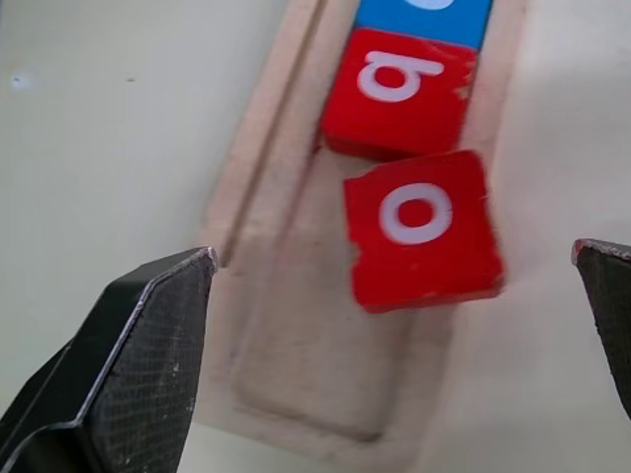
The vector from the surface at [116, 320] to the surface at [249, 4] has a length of 11 centimeters.
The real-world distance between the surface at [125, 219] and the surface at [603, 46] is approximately 13 centimeters.
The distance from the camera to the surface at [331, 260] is 12 centimeters.
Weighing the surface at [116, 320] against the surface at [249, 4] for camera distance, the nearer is the surface at [116, 320].
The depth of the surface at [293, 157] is 13 centimeters.
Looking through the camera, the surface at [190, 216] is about 13 centimeters away.
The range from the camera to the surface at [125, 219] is 13 centimeters.
